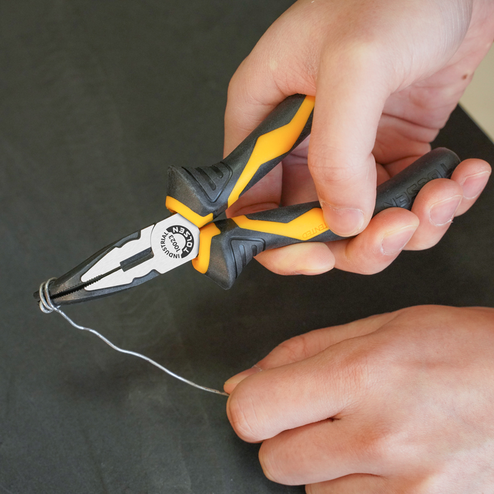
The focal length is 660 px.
The yellow grip insert at x=273, y=146 sits 25 centimetres from the camera.
Measured from the camera, the black rubber grip at x=257, y=240 is 25 centimetres away.
Measured point to point, the twisted wire at x=54, y=307 and the pliers at x=229, y=233 are 7 centimetres apart.
The pliers at x=229, y=233 sit 25 centimetres from the camera.
In camera coordinates, the twisted wire at x=54, y=307 has a depth of 23 centimetres.
By my estimate, pixel x=293, y=381 is 24 centimetres from the camera.
